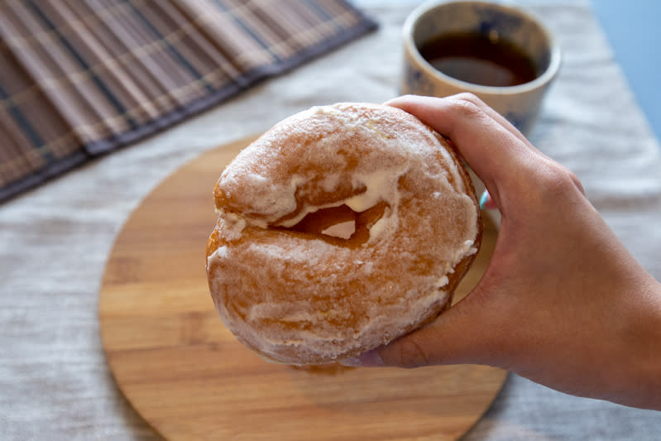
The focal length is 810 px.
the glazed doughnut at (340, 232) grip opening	4.3 inches
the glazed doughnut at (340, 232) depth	12.8 inches
